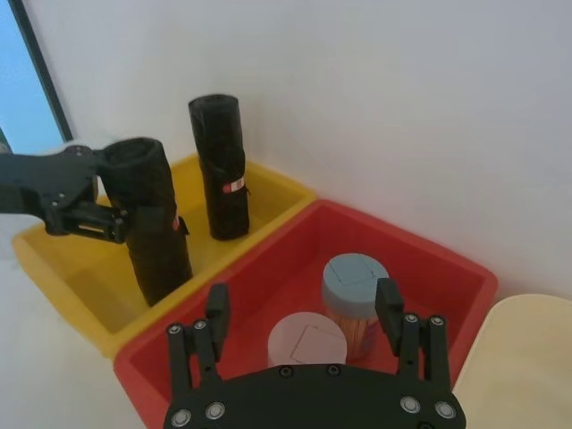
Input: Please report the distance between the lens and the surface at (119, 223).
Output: 23.2 centimetres
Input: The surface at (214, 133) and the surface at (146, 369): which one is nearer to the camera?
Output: the surface at (146, 369)
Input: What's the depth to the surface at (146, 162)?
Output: 23.8 centimetres
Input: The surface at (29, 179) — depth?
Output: 22.8 centimetres
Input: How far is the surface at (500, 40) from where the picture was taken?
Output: 21.4 centimetres
